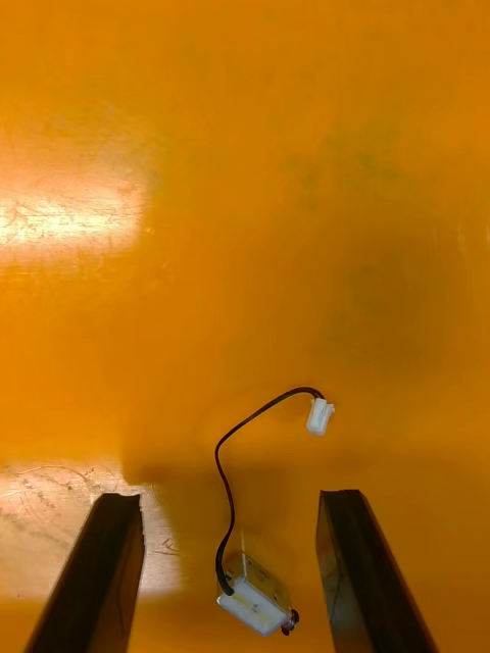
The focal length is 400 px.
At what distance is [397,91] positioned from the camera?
9.4 centimetres

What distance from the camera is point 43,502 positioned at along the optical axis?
114mm

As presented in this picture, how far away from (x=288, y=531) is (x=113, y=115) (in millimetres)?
122

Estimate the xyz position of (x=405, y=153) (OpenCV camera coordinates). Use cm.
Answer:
(4.1, -4.0, 9.7)

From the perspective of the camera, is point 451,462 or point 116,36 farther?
point 451,462

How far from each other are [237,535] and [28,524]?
6.1 cm

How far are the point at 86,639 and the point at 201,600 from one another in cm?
7.0

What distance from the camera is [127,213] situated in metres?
0.097

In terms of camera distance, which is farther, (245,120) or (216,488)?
(216,488)

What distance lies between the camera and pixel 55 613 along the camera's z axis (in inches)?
2.68

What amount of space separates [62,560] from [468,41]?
0.572 feet

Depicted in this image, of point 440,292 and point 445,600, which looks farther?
point 445,600

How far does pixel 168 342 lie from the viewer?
10.5 cm

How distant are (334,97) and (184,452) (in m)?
0.099

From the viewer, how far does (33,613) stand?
0.122 meters

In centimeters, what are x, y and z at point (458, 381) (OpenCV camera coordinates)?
(6.2, 1.8, 11.0)

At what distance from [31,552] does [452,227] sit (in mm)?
149

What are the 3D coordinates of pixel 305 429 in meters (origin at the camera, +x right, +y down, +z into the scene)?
(0.020, 0.031, 0.111)

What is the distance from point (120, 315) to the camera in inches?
4.04

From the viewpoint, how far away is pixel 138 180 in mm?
96

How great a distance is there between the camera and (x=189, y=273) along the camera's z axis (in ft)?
0.331
